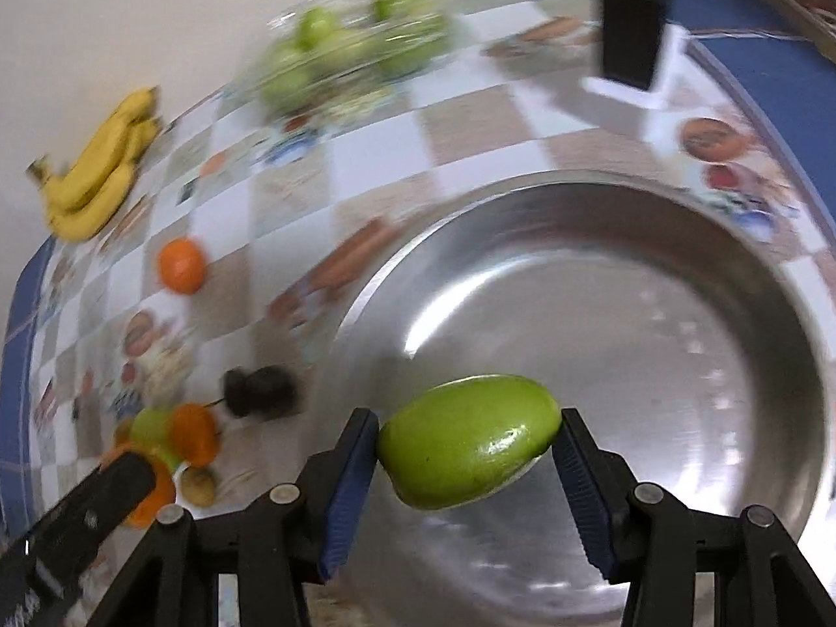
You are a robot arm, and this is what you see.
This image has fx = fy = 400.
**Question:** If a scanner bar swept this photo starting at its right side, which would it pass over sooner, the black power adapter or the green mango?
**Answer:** The black power adapter

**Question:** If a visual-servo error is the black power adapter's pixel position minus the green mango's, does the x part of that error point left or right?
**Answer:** Right

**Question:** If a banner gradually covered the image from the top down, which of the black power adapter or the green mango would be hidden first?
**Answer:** The black power adapter

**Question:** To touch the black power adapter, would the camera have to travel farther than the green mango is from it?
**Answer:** Yes

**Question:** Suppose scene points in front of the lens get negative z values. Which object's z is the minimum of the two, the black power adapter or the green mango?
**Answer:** The black power adapter

